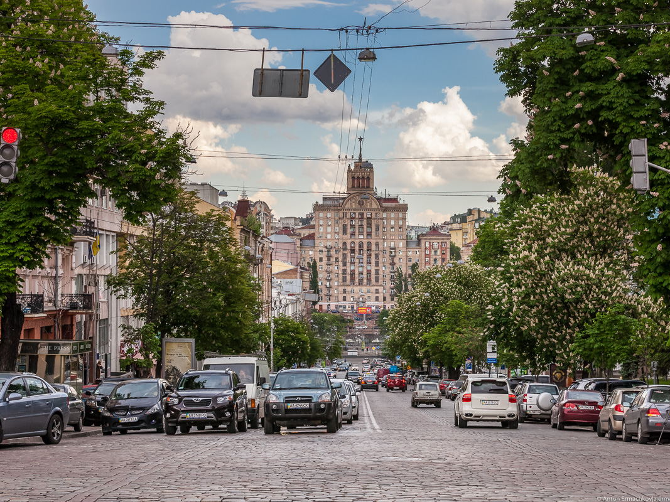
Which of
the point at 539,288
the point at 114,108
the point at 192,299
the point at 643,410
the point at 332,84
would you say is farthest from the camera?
the point at 192,299

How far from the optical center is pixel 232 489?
11.9 metres

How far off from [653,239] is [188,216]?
33823mm

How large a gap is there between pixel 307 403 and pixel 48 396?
6665mm

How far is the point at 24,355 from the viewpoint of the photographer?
41233 mm

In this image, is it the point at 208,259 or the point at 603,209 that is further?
the point at 208,259

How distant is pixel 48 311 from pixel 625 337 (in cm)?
2916

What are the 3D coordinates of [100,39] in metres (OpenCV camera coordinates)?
(-8.00, -7.22, 32.32)

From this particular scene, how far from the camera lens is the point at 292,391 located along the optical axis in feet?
83.2

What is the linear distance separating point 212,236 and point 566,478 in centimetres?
4413

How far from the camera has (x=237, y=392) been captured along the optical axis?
90.9 feet

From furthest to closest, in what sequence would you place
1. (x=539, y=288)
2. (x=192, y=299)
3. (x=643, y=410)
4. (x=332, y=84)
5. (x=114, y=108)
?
(x=192, y=299) → (x=539, y=288) → (x=114, y=108) → (x=643, y=410) → (x=332, y=84)

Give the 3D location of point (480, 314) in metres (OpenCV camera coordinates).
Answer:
(10.71, 4.66, 69.50)

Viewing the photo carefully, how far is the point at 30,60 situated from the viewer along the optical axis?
30012 mm

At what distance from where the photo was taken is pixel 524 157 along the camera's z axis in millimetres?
28260

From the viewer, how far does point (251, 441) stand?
73.5 feet

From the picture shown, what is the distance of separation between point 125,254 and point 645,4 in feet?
119

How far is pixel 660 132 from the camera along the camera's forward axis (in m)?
26.7

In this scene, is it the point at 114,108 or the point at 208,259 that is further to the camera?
the point at 208,259

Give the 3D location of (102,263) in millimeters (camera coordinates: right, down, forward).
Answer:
(-15622, 866, 63604)

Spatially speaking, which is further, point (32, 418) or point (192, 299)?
point (192, 299)

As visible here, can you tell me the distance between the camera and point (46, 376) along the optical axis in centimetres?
3896

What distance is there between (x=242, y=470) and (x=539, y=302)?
3071 centimetres
